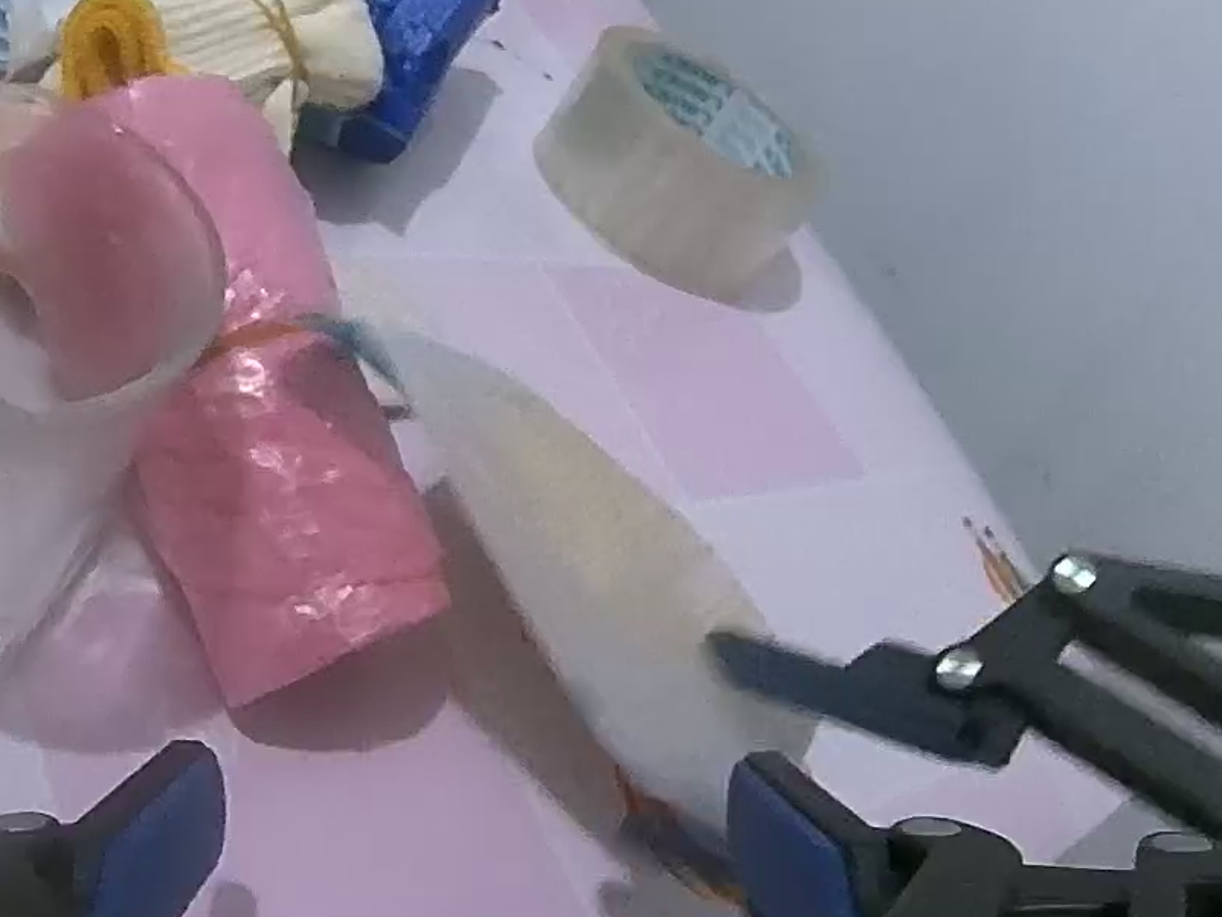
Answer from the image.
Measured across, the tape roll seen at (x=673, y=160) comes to 9.5 cm.
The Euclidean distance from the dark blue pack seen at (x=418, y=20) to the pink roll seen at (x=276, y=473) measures 18.0 cm.
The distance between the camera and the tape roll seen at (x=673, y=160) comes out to 36.4 cm.
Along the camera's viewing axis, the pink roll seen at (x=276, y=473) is 19.9 cm out.
